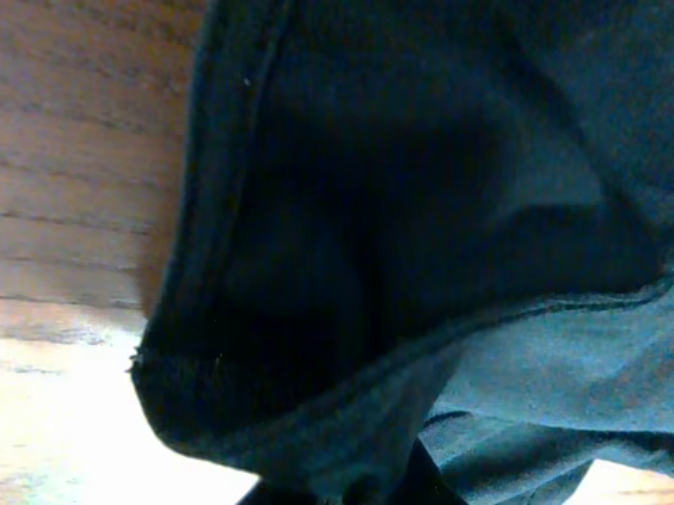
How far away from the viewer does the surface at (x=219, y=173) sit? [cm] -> Roughly 5.8 cm.
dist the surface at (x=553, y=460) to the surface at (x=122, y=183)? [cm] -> approx 13.4 cm
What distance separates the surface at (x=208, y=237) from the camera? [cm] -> About 6.3 cm from the camera.
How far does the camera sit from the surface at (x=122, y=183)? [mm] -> 57 mm or so.
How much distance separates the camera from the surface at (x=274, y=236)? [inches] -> The depth is 2.6 in.
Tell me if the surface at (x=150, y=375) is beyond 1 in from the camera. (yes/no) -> Yes
